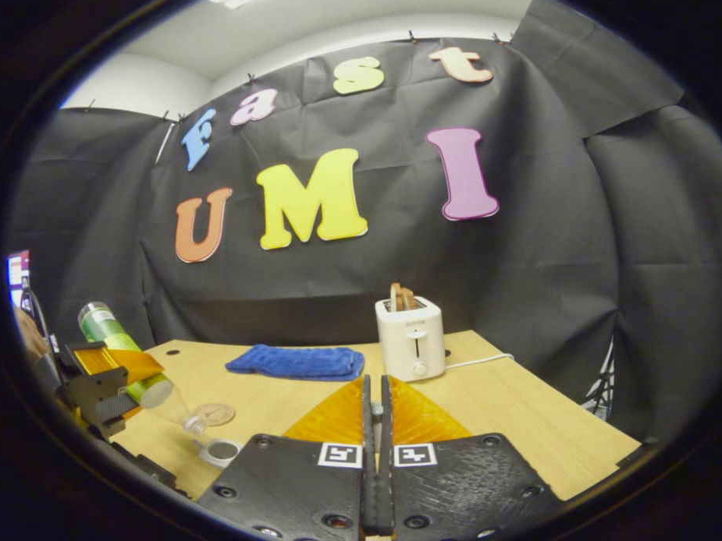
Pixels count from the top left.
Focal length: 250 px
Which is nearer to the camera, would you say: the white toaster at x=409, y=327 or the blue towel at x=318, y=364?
the white toaster
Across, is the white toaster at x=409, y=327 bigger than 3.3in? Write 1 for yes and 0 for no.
1
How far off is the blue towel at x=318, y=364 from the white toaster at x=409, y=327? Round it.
roughly 26cm
